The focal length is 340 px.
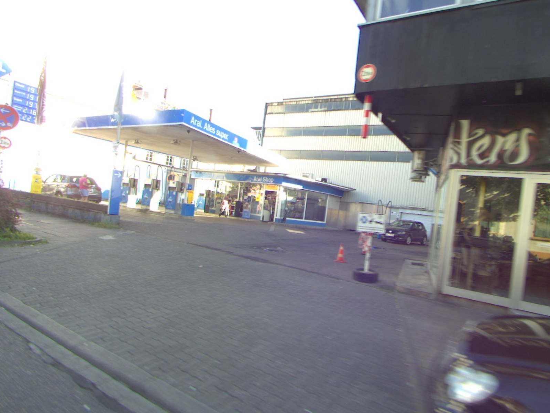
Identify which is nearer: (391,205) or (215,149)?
(215,149)

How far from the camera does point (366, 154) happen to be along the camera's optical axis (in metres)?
27.8

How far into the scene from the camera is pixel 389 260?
11.2 m

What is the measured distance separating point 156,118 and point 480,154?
13.4 m

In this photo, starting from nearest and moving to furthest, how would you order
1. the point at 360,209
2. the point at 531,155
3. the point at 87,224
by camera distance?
the point at 531,155, the point at 87,224, the point at 360,209

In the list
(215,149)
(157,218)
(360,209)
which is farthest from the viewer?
(360,209)

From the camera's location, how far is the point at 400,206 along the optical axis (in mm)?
25830

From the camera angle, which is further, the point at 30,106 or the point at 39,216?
the point at 30,106

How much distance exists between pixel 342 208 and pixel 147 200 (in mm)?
15781

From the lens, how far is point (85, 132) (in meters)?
20.0

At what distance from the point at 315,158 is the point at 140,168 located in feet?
59.8

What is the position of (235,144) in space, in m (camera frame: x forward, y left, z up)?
(18.15, 2.04, 3.16)

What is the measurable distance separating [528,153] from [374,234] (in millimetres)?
3023

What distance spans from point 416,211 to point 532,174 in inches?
822

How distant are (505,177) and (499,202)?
6.13 meters

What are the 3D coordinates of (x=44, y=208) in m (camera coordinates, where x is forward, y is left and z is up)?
(14.55, 9.43, -0.11)

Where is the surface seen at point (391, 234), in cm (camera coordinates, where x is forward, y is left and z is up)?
(1919, -677, -157)

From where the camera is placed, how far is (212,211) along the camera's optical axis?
2695 cm

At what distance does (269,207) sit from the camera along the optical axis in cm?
2684

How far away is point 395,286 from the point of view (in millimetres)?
6845

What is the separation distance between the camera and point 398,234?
62.6 feet

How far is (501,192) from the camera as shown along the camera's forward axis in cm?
1059

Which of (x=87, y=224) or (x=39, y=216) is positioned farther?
(x=39, y=216)
